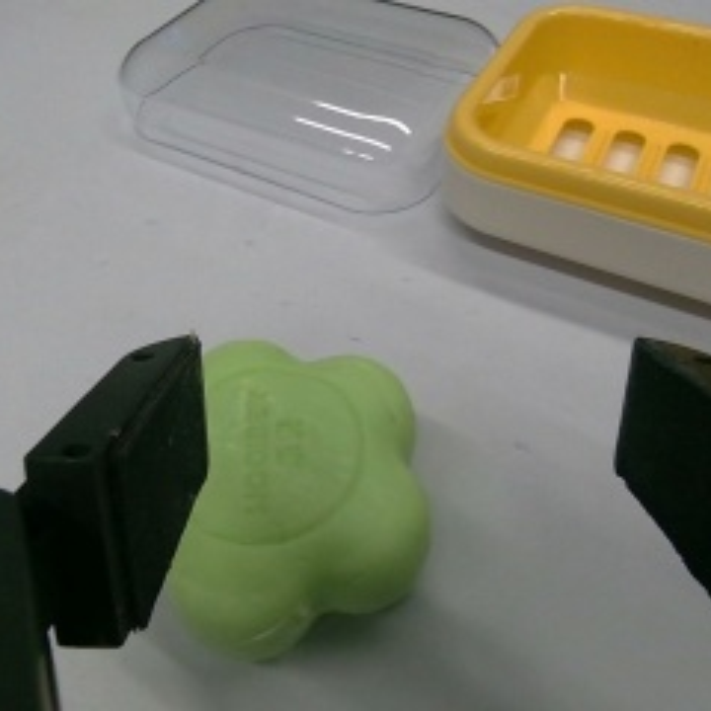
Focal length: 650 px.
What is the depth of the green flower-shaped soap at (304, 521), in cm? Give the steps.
True size ≈ 5.9 cm
Endpoints: (283, 654), (331, 355)
Size in the image = √((331 − 283)² + (654 − 355)²) = 303 px
Depth = focal length × true size ÷ size in the image = 650 × 5.9 ÷ 303 = 12.7 cm
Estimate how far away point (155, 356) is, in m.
0.090
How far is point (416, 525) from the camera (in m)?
0.119
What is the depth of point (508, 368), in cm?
17.3
